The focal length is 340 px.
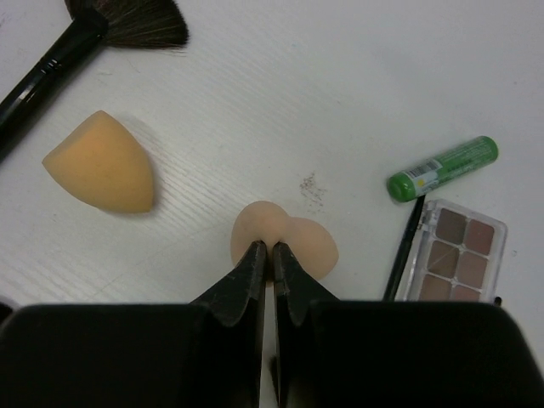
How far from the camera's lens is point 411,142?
8.30 inches

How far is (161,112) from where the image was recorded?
187 mm

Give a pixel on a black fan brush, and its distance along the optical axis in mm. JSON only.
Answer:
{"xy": [127, 21], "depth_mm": 185}

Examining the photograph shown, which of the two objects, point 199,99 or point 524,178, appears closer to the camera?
point 199,99

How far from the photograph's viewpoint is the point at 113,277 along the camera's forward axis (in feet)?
0.572

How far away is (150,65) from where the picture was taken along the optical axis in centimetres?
18.9

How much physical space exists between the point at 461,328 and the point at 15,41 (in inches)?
9.25

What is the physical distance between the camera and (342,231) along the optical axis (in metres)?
0.197

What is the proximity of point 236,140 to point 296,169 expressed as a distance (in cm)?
3.8

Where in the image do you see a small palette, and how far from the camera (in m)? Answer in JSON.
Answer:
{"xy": [450, 259], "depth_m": 0.204}

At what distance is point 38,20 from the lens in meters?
0.181

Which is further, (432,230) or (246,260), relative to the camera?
(432,230)

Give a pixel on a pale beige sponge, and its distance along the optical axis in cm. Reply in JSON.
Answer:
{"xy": [285, 238], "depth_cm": 15.3}

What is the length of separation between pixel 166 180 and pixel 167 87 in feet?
0.175

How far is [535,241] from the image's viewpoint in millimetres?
218

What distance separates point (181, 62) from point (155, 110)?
32mm

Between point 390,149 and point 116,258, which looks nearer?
point 116,258

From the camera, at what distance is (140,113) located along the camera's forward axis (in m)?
0.185

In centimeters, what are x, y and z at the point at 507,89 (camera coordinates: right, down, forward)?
(16.3, -7.7, 22.7)

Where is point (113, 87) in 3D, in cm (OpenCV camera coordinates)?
(-8.6, -6.4, 18.4)

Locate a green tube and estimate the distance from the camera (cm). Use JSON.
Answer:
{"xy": [442, 167], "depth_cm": 19.9}
